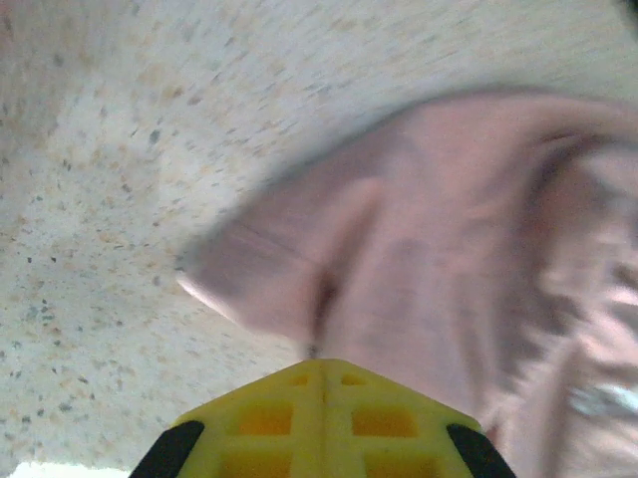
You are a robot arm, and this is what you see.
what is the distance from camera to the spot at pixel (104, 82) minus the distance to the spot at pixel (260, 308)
-3.6 cm

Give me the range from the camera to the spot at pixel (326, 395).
7.2 cm

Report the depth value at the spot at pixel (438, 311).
19.9 cm

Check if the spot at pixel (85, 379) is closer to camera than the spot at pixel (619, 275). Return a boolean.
True

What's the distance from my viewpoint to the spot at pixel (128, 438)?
15.9 cm

